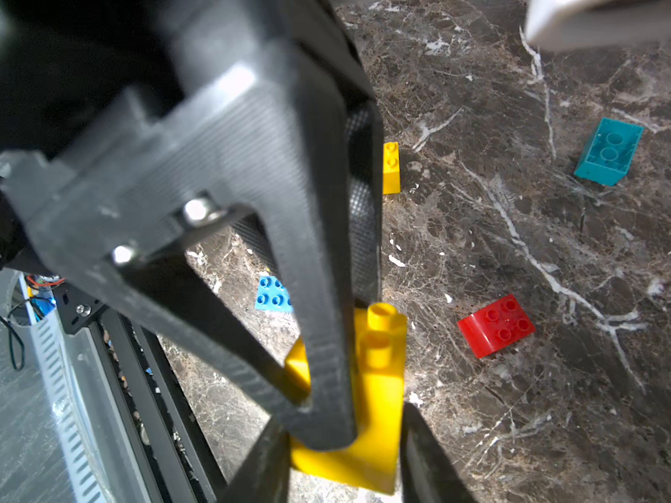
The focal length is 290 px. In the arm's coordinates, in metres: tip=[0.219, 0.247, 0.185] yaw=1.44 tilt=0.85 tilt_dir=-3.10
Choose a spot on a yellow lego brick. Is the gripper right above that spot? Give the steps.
Yellow lego brick: pixel (360, 465)
Going straight down, the gripper lands at: (342, 418)
Error right in the picture ≈ 0.007 m
Error up in the picture ≈ -0.009 m
Picture right, in the arm's axes = (cos(yaw), sin(yaw)) = (cos(1.44), sin(1.44)) = (0.130, 0.991)
Picture up, in the arm's axes = (-sin(yaw), cos(yaw)) = (-0.991, 0.130)
Move = error right × picture right + error up × picture up = 0.007 × (0.130, 0.991) + (-0.009) × (-0.991, 0.130) = (0.010, 0.006) m
Goal = tip + move = (0.219, 0.247) + (0.010, 0.006) = (0.229, 0.253) m
Distance to move = √(0.010² + 0.006²) = 0.012 m
Lined up (within 0.02 m)? 0.012 < 0.02, so yes
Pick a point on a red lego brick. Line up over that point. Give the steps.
Red lego brick: pixel (499, 325)
Going straight down, the gripper lands at: (342, 418)
Error right in the picture ≈ 0.101 m
Error up in the picture ≈ 0.049 m
Picture right, in the arm's axes = (cos(yaw), sin(yaw)) = (cos(1.44), sin(1.44)) = (0.130, 0.991)
Picture up, in the arm's axes = (-sin(yaw), cos(yaw)) = (-0.991, 0.130)
Move = error right × picture right + error up × picture up = 0.101 × (0.130, 0.991) + 0.049 × (-0.991, 0.130) = (-0.035, 0.106) m
Goal = tip + move = (0.219, 0.247) + (-0.035, 0.106) = (0.184, 0.353) m
Distance to move = √((-0.035)² + 0.106²) = 0.112 m
Lined up before the move (within 0.02 m)? 0.112 ≥ 0.02, so no
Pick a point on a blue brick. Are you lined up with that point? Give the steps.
Blue brick: pixel (603, 166)
Going straight down, the gripper lands at: (342, 418)
Error right in the picture ≈ 0.202 m
Error up in the picture ≈ 0.171 m
Picture right, in the arm's axes = (cos(yaw), sin(yaw)) = (cos(1.44), sin(1.44)) = (0.130, 0.991)
Picture up, in the arm's axes = (-sin(yaw), cos(yaw)) = (-0.991, 0.130)
Move = error right × picture right + error up × picture up = 0.202 × (0.130, 0.991) + 0.171 × (-0.991, 0.130) = (-0.143, 0.222) m
Goal = tip + move = (0.219, 0.247) + (-0.143, 0.222) = (0.076, 0.469) m
Distance to move = √((-0.143)² + 0.222²) = 0.264 m
Lined up (within 0.02 m)? 0.264 ≥ 0.02, so no
